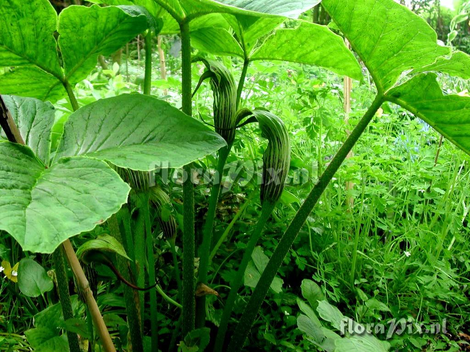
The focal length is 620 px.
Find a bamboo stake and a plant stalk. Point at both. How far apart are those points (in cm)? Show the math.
Bamboo stake: pixel (347, 122), depth ≈ 147.8 cm
Plant stalk: pixel (187, 195), depth ≈ 99.0 cm
Gap across the image ≈ 38.1 cm
Depth gap = 147.8 − 99.0 = 48.8 cm
Straight-line distance = √(gap across the image² + depth gap²) = √(38.1² + 48.8²) = 61.9 cm
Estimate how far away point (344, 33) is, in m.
0.950
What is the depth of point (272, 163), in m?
0.938
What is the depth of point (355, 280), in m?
1.347
